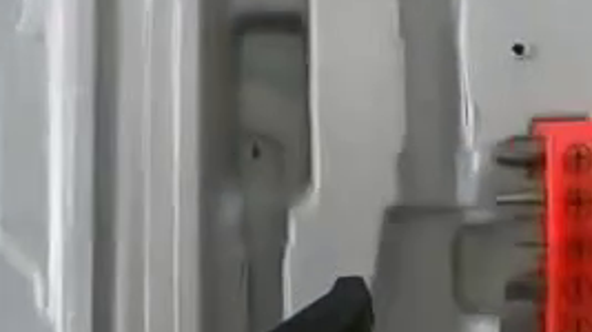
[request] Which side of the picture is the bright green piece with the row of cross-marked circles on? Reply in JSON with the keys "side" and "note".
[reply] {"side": "right", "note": "The piece with the cross-marked circles is red, not green."}
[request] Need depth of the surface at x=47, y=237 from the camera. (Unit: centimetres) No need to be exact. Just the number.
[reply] 13
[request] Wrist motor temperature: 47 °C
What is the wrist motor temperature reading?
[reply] 47 °C
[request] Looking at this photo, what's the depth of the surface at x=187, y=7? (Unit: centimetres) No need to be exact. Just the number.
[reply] 13
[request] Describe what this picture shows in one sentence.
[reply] A blurry close-up of grey, metal-looking panels with vertical ridges and recesses, with a red piece holding a row of pointed items on the right and a dark gripper tip at the bottom.
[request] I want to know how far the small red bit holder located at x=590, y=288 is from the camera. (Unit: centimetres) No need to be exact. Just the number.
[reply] 12
